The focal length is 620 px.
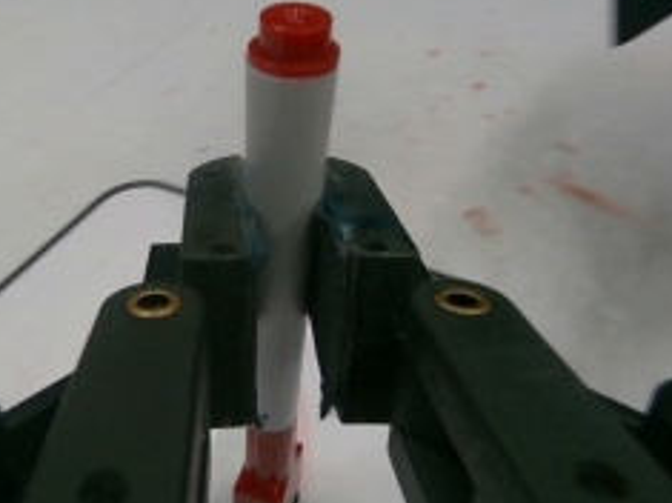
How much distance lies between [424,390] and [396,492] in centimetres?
8.6

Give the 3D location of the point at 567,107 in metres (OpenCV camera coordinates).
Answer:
(0.105, -0.067, 0.304)

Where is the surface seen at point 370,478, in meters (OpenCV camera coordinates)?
(0.008, 0.057, 0.157)

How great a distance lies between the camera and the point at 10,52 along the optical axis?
32.6 centimetres

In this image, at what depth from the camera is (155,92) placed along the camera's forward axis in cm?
30.0

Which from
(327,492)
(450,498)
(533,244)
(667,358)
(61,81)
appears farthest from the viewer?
(61,81)

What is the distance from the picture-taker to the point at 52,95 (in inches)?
11.61

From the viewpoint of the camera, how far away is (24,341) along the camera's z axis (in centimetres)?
17.8

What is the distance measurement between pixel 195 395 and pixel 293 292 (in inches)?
1.68

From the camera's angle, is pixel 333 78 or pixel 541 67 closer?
pixel 333 78

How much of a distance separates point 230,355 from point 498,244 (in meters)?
0.163

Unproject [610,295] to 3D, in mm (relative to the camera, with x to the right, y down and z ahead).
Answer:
(87, 14, 216)

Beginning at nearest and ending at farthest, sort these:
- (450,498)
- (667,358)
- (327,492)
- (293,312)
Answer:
(450,498), (293,312), (327,492), (667,358)

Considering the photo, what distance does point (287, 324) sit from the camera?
0.104 metres

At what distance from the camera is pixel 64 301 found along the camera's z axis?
0.191m

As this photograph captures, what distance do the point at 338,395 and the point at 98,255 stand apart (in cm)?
14.5

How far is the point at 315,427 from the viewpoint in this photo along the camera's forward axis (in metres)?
0.166

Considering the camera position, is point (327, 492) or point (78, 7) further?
point (78, 7)

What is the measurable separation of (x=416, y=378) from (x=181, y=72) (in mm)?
274

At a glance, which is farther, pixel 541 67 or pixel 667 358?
pixel 541 67

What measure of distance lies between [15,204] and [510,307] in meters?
0.214

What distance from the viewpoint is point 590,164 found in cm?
27.0

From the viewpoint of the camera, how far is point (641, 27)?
201mm
